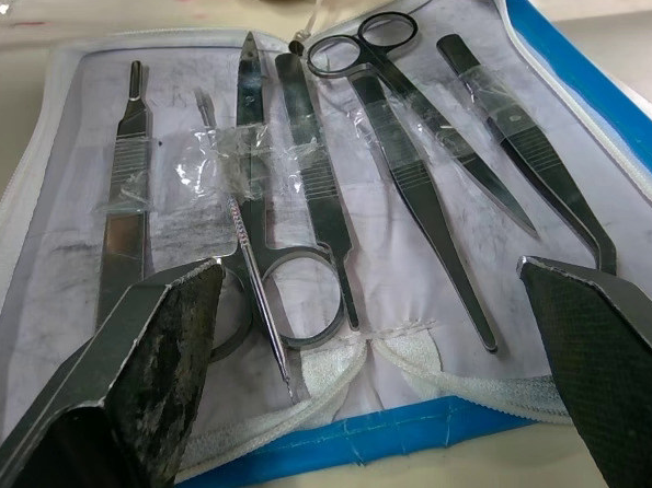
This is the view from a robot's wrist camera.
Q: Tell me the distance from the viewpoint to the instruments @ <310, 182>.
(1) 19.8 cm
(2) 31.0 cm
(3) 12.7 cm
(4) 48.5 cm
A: 3
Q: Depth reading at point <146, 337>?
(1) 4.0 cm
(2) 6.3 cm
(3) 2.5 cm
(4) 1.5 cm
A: 2
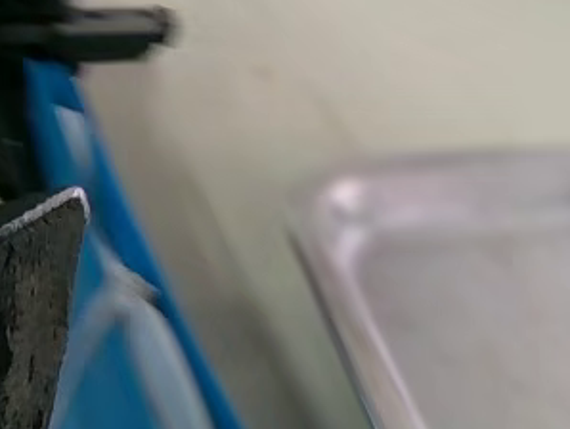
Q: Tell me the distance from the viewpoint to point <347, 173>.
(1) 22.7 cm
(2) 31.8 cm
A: 2
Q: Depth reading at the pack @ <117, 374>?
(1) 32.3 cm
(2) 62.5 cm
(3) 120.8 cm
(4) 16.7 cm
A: 4
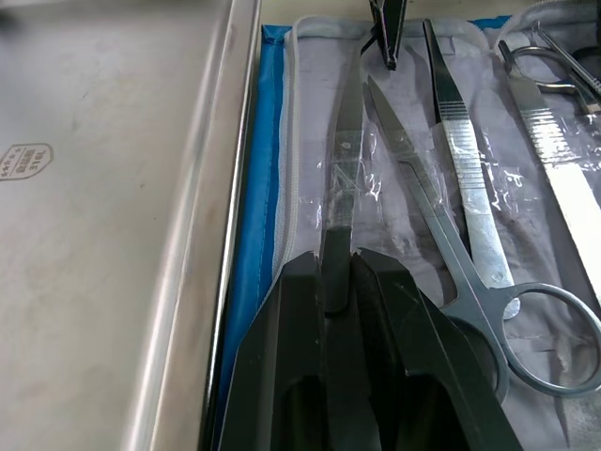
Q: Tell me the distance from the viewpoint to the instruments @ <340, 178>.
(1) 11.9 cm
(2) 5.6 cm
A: 1
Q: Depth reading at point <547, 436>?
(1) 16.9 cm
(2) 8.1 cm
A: 2
